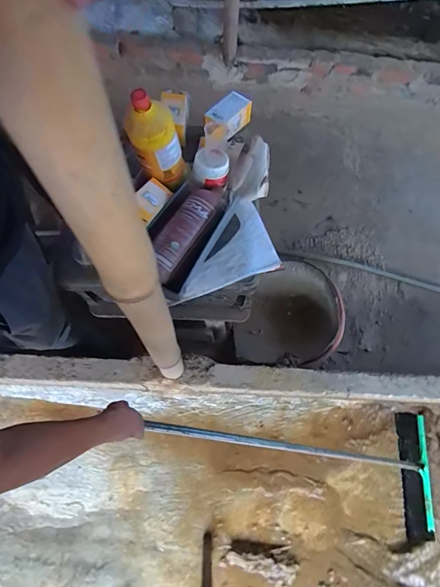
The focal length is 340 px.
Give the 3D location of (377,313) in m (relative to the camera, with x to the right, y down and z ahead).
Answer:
(0.658, 0.085, 1.402)

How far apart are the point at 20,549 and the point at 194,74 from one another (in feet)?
6.88

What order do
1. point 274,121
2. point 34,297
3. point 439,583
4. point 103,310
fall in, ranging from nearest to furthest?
point 34,297, point 103,310, point 439,583, point 274,121

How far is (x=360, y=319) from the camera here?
1.38 m

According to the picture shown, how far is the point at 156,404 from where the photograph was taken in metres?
1.24

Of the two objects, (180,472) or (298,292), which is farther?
(298,292)

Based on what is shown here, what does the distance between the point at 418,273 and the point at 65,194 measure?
1.54 m

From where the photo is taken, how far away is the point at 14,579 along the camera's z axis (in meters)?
1.03

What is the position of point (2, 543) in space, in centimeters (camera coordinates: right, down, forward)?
(-66.7, 76.9, 106.9)

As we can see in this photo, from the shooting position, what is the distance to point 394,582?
1033 mm

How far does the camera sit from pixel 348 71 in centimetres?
165.9

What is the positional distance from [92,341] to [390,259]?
4.175 ft

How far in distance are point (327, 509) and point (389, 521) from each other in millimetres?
214

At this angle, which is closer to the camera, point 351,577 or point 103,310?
point 103,310

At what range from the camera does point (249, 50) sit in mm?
1612

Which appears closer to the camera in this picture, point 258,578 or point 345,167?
point 258,578

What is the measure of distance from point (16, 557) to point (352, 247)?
163.4 centimetres

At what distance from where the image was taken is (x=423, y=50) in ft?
6.55

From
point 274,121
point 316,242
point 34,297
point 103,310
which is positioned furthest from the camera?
point 274,121

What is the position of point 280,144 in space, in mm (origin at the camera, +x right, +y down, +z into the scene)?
(296, -718, 1658)

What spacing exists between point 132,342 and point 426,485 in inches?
43.32

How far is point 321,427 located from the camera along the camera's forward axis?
124.5 cm

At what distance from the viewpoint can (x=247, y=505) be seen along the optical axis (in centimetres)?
112.8
